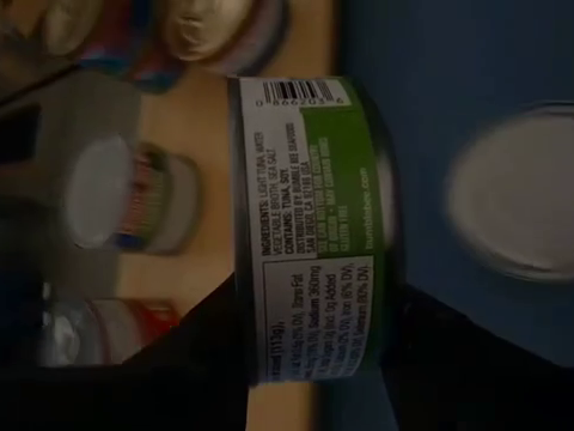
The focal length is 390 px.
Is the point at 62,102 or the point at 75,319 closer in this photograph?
the point at 75,319

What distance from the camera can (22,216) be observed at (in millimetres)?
2244

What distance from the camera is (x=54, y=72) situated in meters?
2.43

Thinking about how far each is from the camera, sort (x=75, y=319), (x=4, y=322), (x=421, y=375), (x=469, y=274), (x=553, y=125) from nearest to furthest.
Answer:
(x=421, y=375) → (x=553, y=125) → (x=469, y=274) → (x=75, y=319) → (x=4, y=322)

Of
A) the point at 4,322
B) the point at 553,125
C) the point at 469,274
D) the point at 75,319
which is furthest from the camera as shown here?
the point at 4,322

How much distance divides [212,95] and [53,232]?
210.3cm

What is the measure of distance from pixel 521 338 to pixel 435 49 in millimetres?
179

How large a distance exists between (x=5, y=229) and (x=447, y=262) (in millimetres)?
2760

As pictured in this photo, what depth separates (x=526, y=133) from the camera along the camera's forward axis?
182 millimetres

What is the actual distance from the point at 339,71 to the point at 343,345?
249mm

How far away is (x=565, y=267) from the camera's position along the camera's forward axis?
0.552ft

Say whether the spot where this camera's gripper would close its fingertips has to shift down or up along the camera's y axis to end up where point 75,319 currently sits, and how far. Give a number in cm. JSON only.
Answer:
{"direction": "down", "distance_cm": 4.5}

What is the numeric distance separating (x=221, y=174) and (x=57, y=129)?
233.9 cm

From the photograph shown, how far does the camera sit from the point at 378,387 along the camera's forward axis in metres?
0.23

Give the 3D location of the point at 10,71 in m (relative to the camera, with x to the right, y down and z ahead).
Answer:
(-1.983, -1.033, 2.759)

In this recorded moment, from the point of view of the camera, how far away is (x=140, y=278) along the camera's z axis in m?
0.31

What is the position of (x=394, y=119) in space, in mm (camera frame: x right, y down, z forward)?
(71, -64, 257)

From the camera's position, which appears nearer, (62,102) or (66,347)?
(66,347)

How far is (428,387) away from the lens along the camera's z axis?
0.07 m

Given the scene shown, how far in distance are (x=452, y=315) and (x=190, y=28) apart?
254 mm

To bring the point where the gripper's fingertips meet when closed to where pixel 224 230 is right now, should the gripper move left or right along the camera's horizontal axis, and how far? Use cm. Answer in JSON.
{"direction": "left", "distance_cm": 5.3}

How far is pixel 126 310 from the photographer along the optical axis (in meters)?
0.26

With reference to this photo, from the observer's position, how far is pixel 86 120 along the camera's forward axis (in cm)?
202.1

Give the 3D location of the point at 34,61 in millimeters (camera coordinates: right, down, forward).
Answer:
(-1704, -1036, 2597)

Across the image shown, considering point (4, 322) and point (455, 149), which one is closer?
point (455, 149)

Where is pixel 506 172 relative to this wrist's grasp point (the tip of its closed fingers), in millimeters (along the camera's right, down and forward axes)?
(95, -40, 75)

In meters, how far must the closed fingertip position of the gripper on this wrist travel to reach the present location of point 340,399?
0.17
